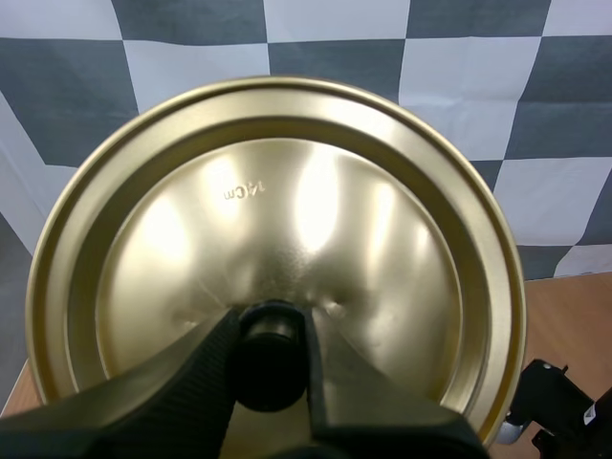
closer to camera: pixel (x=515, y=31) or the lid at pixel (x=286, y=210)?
The lid at pixel (x=286, y=210) is in front.
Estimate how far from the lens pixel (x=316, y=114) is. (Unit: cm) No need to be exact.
It's 14 cm away.
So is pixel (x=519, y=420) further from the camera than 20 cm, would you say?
Yep.
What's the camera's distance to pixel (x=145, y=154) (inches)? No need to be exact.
6 in or so.
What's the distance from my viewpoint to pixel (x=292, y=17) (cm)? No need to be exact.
That's 39 cm.
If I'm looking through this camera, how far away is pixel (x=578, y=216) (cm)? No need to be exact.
About 58 cm from the camera.
